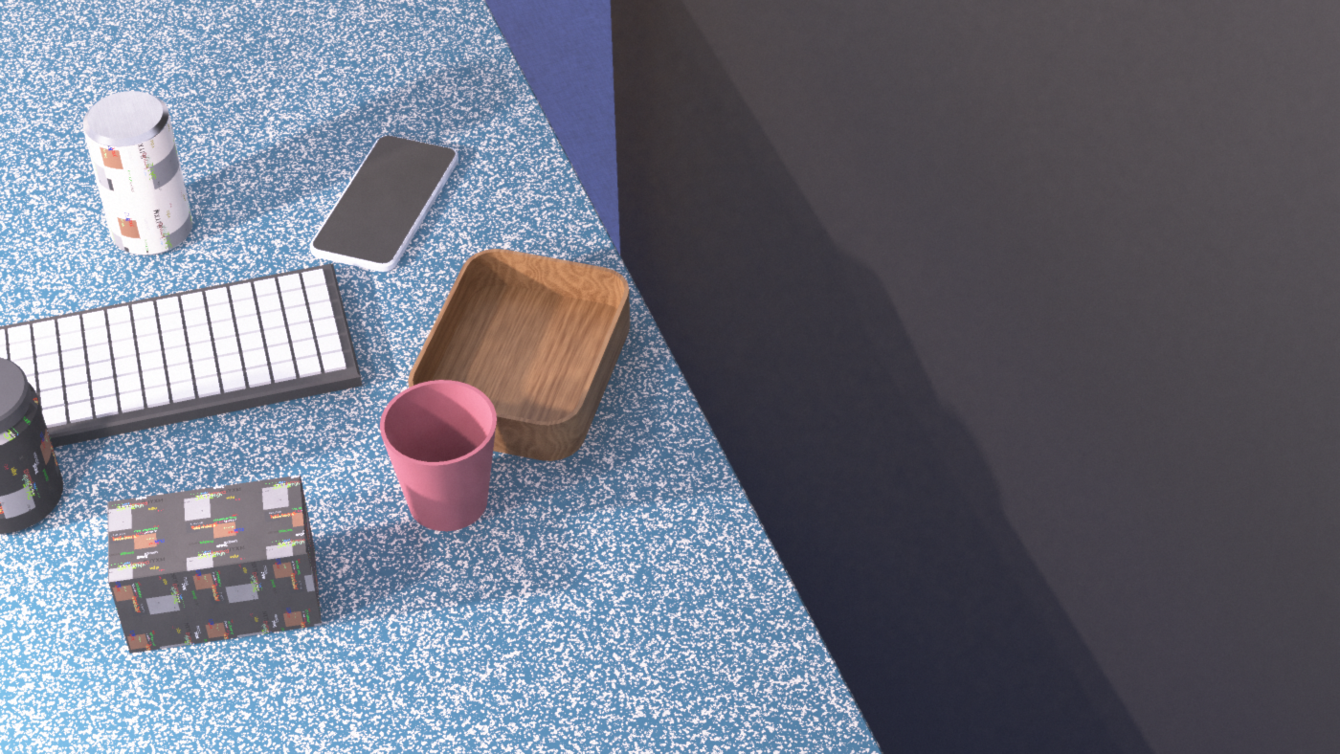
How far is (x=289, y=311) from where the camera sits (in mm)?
1777

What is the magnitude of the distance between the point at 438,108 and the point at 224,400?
38.1cm

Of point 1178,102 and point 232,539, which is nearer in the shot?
point 1178,102

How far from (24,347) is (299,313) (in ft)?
0.686

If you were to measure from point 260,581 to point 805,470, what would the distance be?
0.801 meters

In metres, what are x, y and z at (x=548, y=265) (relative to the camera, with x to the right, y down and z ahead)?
(-0.094, -0.087, 1.785)

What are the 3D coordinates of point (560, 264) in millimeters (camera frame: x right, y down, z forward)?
(-85, -87, 1781)

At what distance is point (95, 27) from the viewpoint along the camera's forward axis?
6.754ft

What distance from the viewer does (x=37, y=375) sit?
1.737m

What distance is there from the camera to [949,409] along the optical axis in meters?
1.804

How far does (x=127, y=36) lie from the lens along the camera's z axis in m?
2.048

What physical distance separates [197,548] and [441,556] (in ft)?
0.593

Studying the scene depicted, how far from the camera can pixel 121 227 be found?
182.6 centimetres

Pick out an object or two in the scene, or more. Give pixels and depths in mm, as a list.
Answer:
- box (212, 564): 1522 mm
- keyboard (186, 354): 1746 mm

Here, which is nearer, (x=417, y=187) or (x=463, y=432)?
(x=463, y=432)

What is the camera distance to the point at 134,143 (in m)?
1.762

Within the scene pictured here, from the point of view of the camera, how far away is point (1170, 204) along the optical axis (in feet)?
4.457

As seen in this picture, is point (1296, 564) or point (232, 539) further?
point (232, 539)
